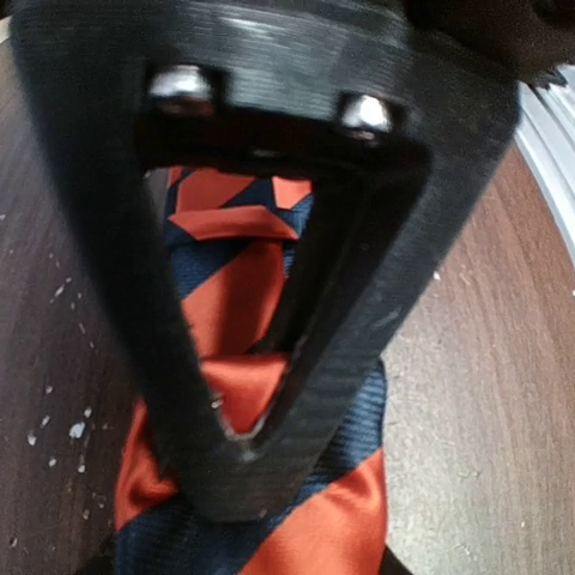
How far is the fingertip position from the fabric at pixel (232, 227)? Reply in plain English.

Approximately 8.0 centimetres.

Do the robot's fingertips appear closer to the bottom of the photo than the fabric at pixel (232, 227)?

Yes.

